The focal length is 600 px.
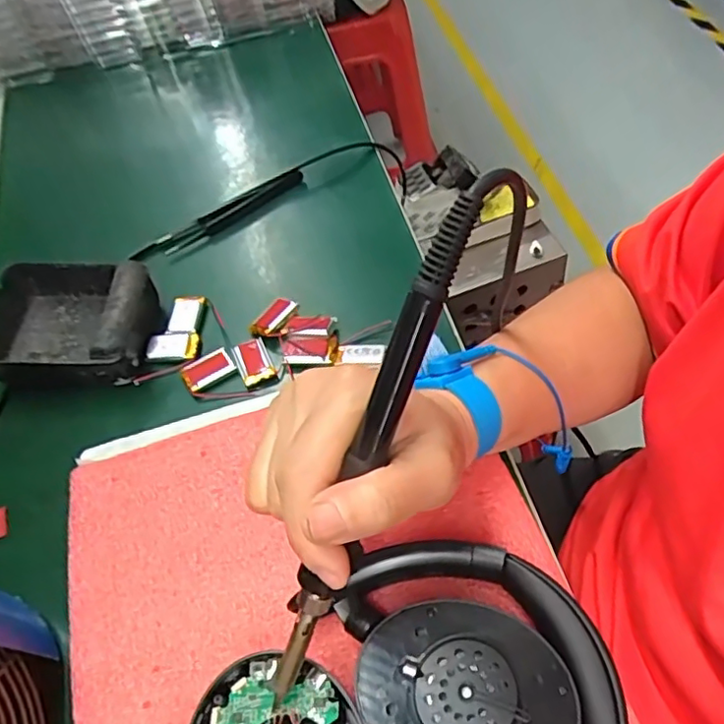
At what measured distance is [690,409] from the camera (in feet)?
0.919

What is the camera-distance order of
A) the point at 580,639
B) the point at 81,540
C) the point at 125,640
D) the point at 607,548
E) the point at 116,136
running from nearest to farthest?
the point at 580,639
the point at 125,640
the point at 81,540
the point at 607,548
the point at 116,136

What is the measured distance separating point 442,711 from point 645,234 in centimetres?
27.5

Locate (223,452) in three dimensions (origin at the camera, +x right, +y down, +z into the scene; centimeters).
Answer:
(-7.5, 5.3, 34.6)

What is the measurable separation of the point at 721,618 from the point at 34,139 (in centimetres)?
71.2

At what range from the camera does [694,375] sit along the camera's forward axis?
0.937 ft

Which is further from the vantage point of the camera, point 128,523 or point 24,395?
point 24,395

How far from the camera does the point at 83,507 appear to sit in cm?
33.8

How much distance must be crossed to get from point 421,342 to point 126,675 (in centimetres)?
21.4

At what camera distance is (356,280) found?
0.431 metres

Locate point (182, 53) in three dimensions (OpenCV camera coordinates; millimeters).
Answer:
(-168, -293, 656)

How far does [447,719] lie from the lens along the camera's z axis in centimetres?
21.9

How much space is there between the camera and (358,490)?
0.200m

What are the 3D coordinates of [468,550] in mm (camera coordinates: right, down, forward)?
(50, 87, 264)

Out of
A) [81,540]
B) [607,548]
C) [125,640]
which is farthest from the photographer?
[607,548]

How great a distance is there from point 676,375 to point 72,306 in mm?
385

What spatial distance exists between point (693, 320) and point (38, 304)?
1.343 ft

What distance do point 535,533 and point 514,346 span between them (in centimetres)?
9.8

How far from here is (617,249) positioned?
1.166 ft

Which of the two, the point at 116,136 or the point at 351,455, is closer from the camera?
the point at 351,455

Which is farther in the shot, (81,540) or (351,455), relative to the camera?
(81,540)

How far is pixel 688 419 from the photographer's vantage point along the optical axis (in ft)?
0.916

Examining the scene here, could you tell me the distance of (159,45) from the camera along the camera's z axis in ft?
2.111
